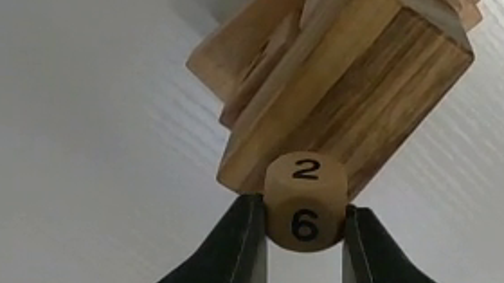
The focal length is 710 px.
For someone facing the lens head-on, which arm, left or right, would have to reach across their body to touch the tower? Answer: right
If a grasp were aimed at the exact centre of this view, on which side of the tower would the gripper close, left or right? Answer: left
